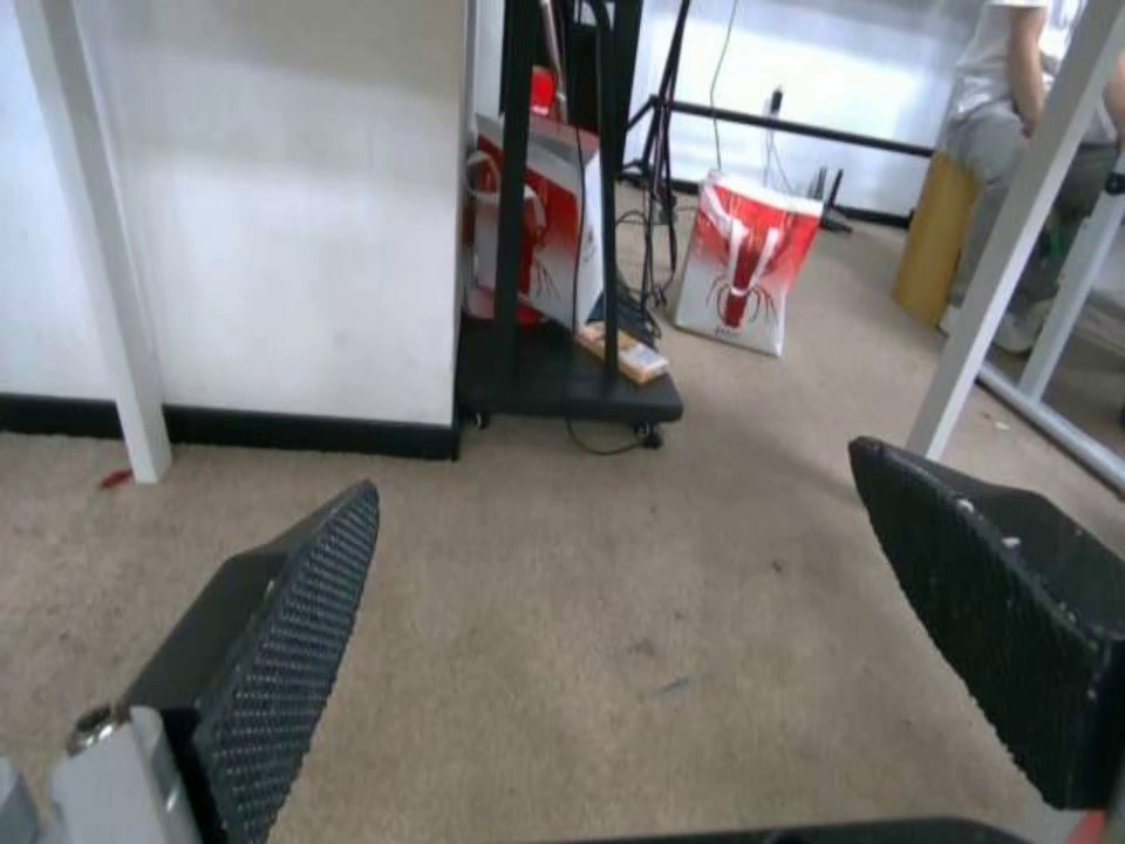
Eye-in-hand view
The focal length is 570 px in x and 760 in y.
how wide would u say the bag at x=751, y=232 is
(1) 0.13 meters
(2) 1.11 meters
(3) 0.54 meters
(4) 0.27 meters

4

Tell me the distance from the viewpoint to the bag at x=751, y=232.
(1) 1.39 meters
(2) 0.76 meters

1

